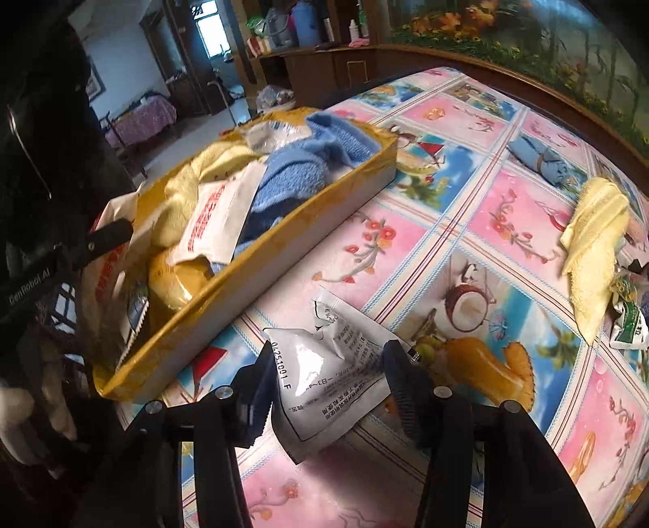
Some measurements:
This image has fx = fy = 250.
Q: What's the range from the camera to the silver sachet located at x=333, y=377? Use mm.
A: 100 millimetres
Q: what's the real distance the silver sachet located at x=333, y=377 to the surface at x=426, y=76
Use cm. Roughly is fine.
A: 53 centimetres
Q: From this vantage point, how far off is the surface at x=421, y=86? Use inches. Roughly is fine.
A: 13 inches
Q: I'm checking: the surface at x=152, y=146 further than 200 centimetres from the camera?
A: yes
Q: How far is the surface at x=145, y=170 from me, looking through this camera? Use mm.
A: 2187 millimetres
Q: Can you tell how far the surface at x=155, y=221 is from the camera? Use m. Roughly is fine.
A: 0.17 metres
